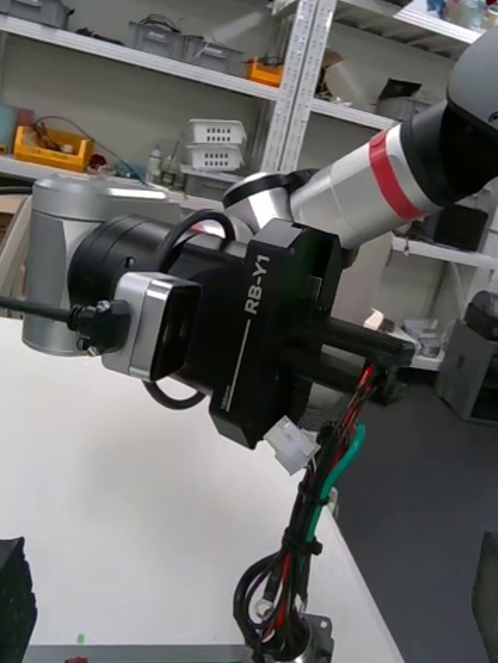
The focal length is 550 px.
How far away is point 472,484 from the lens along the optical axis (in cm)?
263.3

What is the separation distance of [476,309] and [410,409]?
80.9 cm

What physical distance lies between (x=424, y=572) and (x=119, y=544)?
68.37 inches

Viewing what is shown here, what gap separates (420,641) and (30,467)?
1522 millimetres

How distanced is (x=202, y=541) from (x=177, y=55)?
8.708 feet

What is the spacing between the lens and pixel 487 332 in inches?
133.48

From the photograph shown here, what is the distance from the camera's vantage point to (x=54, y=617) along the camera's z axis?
1.601 feet

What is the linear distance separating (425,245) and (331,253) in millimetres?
3252

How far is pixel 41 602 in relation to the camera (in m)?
0.499

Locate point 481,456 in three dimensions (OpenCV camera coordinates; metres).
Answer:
(1.253, 0.671, 2.941)

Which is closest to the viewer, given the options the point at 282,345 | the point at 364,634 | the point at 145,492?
the point at 282,345

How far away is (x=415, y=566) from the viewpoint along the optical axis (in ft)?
6.617

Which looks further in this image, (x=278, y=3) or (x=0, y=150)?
(x=278, y=3)

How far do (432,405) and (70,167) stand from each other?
2525 millimetres

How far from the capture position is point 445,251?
3406mm

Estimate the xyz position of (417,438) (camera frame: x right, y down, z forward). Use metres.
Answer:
(0.916, 0.578, 2.988)

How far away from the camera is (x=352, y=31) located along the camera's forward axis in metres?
3.166

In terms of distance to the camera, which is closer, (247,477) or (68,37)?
(247,477)

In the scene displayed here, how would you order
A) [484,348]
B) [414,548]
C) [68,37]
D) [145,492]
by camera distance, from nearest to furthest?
1. [145,492]
2. [414,548]
3. [68,37]
4. [484,348]

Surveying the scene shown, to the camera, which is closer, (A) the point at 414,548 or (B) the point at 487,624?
(B) the point at 487,624

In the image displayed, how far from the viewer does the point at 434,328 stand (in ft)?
12.826

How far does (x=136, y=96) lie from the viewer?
293.1cm

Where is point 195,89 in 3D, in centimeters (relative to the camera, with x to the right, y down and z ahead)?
(-29.4, -134.6, 298.5)
